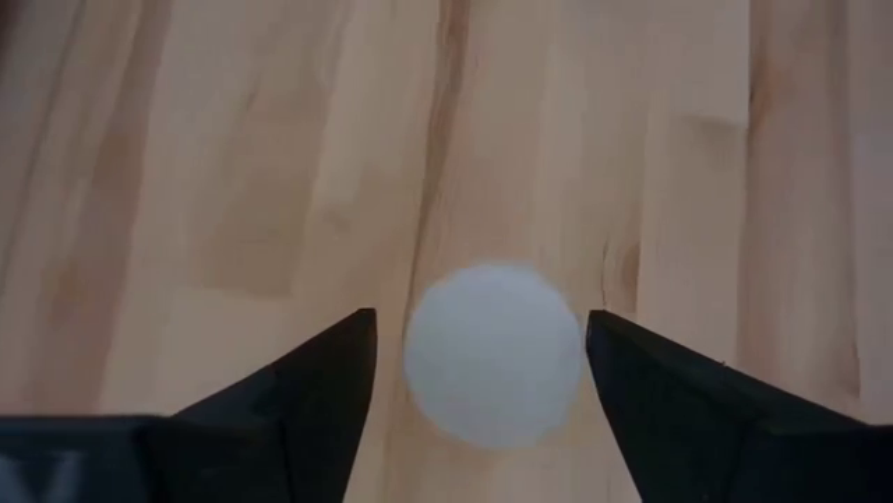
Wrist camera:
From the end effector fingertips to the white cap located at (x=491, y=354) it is 0.014 m.
